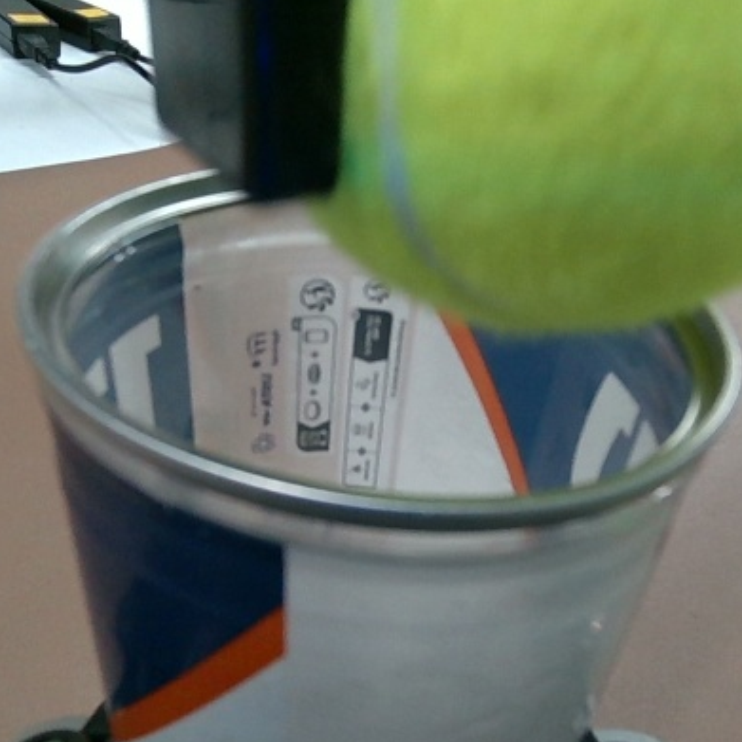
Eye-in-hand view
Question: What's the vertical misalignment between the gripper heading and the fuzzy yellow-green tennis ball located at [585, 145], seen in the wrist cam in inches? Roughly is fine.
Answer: Up by 4 inches.

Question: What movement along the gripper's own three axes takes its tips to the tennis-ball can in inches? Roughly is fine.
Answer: Right by 0 inches; up by 2 inches; back by 4 inches.

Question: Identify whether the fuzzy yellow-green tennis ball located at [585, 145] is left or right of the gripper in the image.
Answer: Right.

